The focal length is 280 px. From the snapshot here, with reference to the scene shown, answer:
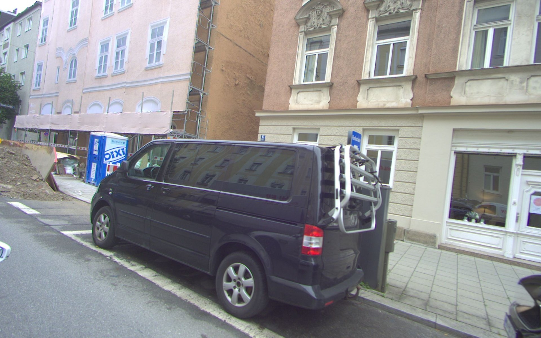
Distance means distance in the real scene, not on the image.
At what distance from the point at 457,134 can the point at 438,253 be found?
10.7ft

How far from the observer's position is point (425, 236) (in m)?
7.74

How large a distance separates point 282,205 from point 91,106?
18.2 metres

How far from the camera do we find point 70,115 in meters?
16.6

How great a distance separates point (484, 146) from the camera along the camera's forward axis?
7.46 metres

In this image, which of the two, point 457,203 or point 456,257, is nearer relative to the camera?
point 456,257

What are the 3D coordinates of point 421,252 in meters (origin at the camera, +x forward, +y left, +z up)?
(6.95, -3.76, -1.83)

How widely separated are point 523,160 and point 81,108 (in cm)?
1960

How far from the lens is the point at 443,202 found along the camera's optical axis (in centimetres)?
769

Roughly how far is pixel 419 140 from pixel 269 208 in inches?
272

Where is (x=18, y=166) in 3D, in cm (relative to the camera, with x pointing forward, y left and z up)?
(955, 871, 33)

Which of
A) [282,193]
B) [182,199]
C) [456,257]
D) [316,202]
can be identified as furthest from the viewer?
[456,257]

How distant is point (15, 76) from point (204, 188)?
39.0 m

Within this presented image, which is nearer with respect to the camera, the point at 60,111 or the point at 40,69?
the point at 60,111

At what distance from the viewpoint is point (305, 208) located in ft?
8.98

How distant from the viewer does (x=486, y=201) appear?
11.2 metres

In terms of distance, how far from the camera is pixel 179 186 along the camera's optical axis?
3742 millimetres

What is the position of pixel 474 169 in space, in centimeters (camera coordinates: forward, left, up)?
(1184, -865, 27)

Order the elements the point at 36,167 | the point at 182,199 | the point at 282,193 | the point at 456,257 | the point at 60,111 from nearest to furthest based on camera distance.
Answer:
the point at 282,193
the point at 182,199
the point at 456,257
the point at 36,167
the point at 60,111

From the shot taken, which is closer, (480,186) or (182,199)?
(182,199)

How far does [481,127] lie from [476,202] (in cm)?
587

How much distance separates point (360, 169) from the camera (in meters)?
3.26

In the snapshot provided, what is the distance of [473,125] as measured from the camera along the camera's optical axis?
742cm
